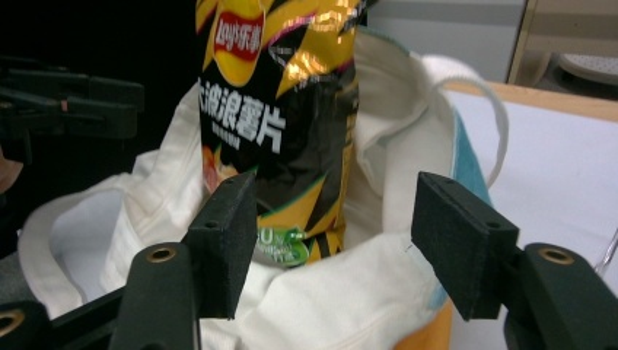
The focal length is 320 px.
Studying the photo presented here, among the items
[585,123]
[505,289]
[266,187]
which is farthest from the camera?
[585,123]

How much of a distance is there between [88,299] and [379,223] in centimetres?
23.8

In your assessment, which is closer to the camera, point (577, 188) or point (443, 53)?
point (577, 188)

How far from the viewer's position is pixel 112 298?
63mm

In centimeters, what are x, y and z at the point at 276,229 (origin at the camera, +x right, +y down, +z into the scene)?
(-2.0, 3.4, 19.9)

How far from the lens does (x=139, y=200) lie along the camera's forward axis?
10.69 inches

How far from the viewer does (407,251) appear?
172 millimetres

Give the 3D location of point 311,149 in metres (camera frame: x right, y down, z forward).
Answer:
(0.002, -0.014, 0.175)

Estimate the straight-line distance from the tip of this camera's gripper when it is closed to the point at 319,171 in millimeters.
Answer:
73

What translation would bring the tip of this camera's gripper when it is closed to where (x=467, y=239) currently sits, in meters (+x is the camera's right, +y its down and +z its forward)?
(0.028, 0.009, -0.038)

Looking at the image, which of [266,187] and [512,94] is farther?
[512,94]

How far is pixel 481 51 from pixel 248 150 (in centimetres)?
144.7

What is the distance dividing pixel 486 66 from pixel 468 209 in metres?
1.52

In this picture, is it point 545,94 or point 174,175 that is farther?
point 545,94

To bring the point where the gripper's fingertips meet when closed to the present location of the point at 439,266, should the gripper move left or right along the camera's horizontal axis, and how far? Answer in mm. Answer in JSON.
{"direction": "right", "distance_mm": 27}

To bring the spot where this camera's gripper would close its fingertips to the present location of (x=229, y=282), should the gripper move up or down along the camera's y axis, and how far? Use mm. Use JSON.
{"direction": "down", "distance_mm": 18}

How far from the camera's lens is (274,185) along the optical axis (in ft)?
0.61

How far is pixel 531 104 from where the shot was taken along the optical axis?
0.41m

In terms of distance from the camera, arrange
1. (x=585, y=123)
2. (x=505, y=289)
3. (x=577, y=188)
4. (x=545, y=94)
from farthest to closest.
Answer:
(x=545, y=94), (x=585, y=123), (x=577, y=188), (x=505, y=289)

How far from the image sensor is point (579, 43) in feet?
3.66

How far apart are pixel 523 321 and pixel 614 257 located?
22.9cm

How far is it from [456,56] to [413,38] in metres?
0.22

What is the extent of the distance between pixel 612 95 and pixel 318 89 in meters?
1.89

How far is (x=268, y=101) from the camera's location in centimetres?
17.3

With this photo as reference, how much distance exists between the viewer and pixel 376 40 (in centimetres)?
19.1

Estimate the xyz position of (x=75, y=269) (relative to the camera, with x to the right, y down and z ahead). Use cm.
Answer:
(-20.3, 8.2, 27.4)

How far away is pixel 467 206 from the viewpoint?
78mm
